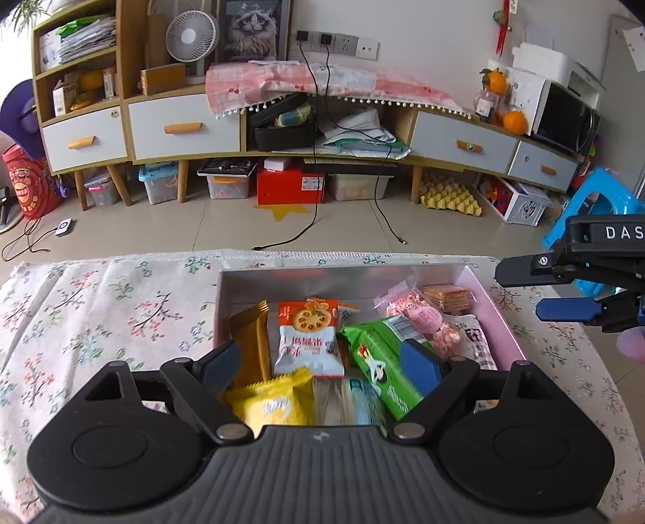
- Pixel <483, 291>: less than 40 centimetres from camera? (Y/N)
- Y.
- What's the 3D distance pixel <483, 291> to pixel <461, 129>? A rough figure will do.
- 85 centimetres.
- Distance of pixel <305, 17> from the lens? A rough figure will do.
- 77 centimetres.
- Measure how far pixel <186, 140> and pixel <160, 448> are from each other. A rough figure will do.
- 94 centimetres.
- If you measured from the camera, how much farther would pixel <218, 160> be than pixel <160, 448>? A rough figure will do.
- 87 centimetres.
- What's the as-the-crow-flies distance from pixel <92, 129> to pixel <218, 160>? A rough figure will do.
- 47 centimetres.
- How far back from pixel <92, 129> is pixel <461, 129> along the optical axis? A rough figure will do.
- 19 centimetres.
